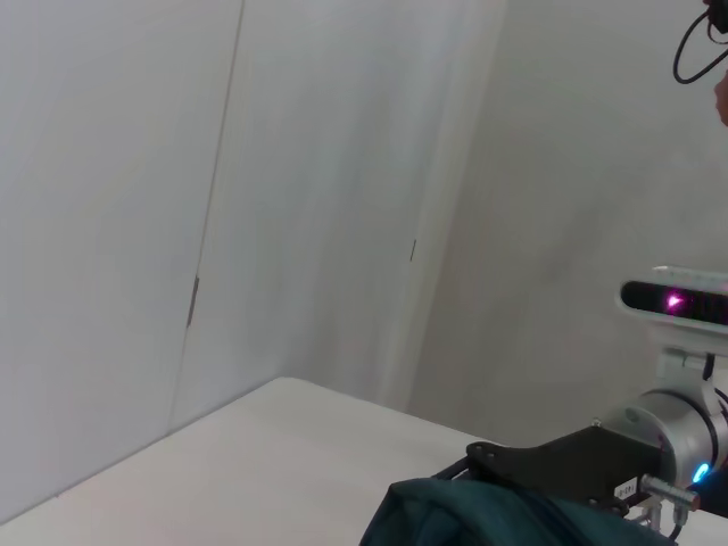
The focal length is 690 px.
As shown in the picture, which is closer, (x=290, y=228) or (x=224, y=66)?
(x=224, y=66)

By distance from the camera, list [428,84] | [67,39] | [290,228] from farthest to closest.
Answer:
[428,84]
[290,228]
[67,39]

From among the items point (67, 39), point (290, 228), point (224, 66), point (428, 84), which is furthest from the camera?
point (428, 84)

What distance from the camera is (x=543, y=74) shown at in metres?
1.478

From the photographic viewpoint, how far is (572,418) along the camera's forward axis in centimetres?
153.1

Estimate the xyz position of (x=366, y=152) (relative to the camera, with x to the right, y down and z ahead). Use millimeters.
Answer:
(13, -156, 875)

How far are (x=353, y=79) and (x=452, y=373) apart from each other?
3.171ft

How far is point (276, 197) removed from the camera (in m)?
0.667

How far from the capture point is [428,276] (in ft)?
4.733

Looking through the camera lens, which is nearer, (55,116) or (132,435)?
(55,116)

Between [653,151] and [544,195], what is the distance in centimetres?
22.9

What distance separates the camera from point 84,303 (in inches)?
17.70

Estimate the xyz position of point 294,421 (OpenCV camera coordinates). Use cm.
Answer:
(-6.4, 14.9, 71.1)

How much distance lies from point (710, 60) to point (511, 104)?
390mm

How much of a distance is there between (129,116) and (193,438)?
11.91 inches

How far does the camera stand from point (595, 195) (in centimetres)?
147.3

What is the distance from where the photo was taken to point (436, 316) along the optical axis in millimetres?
1592

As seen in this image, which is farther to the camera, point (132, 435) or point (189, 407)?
point (189, 407)

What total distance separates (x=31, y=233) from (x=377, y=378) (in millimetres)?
926

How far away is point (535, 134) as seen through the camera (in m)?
1.494

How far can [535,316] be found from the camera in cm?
153.1

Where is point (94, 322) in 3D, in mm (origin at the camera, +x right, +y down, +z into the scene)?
(-174, 31, 465)

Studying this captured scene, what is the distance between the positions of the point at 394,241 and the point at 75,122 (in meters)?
0.743
